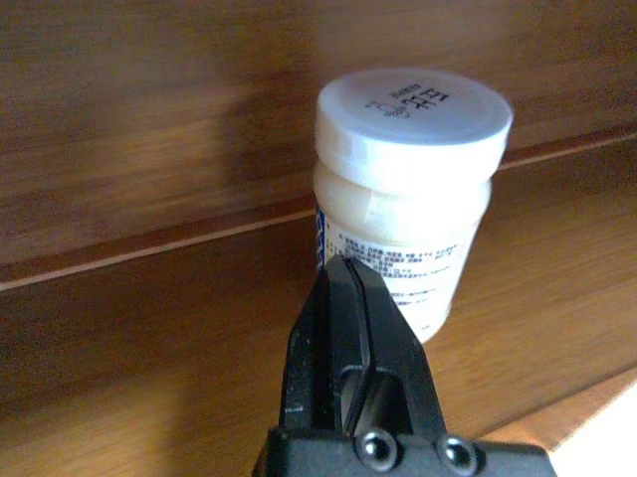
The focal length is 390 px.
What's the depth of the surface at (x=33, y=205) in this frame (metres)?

0.181 m

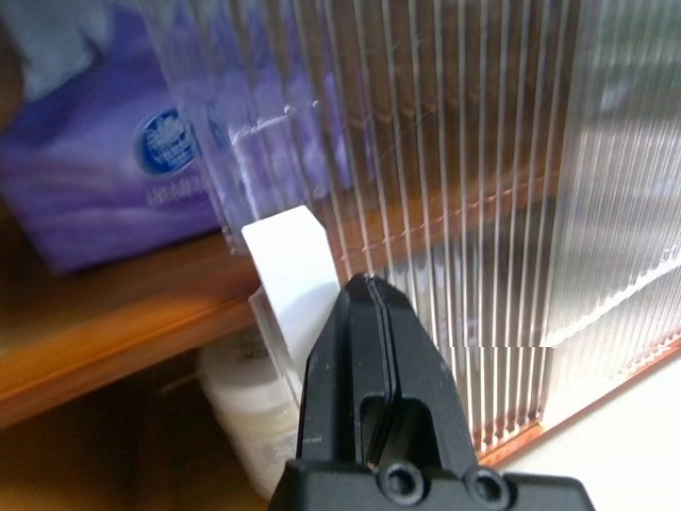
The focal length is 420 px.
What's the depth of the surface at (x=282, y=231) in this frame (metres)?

0.091 m

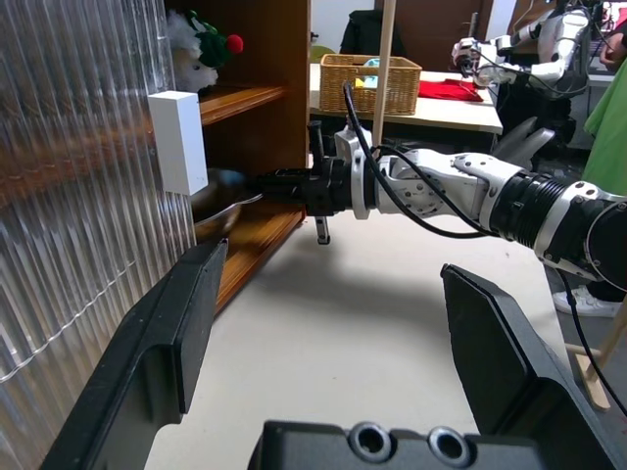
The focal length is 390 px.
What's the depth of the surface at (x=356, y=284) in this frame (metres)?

0.373 m

